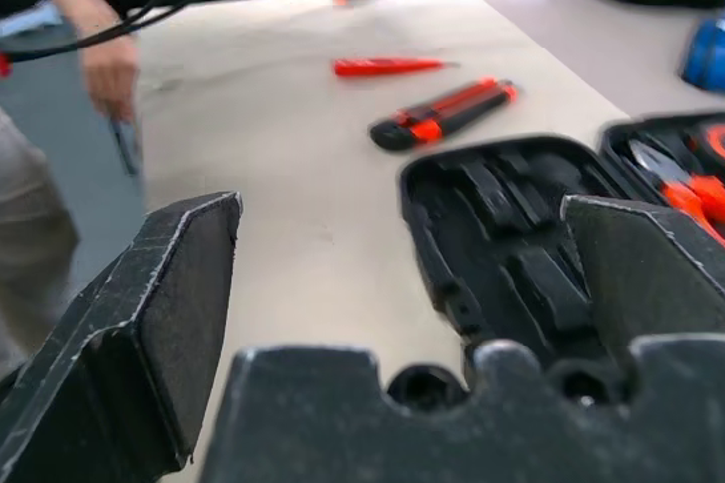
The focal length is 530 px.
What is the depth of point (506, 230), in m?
0.307
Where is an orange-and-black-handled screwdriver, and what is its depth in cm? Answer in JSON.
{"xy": [426, 123], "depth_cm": 38.9}
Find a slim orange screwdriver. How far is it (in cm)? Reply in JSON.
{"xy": [377, 67], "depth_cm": 45.8}
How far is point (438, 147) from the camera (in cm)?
38.9
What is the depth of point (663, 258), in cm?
7.2
